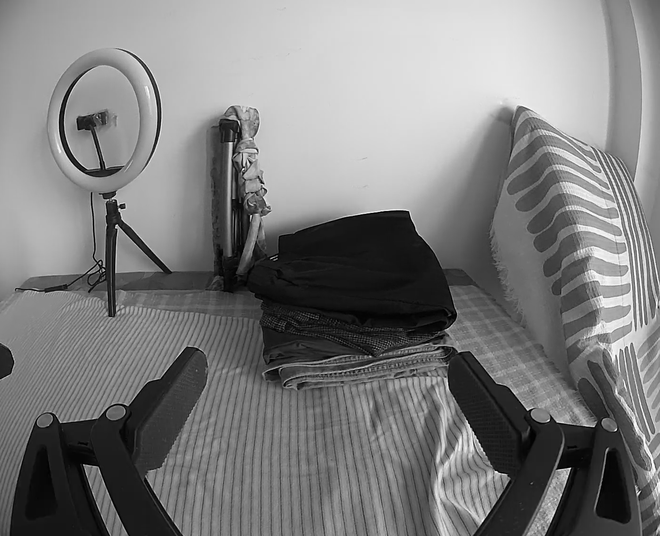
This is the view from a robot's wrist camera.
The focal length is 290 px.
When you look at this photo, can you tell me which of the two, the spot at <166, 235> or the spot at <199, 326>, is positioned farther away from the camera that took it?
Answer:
The spot at <166, 235>.
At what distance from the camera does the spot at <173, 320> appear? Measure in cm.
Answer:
41.9 cm.
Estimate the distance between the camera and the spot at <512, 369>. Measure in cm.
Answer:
37.1 cm.
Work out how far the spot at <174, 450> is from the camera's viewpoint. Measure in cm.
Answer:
23.2 cm.
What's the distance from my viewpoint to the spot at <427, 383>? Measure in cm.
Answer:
34.5 cm.
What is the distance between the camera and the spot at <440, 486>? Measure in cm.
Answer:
21.1 cm.
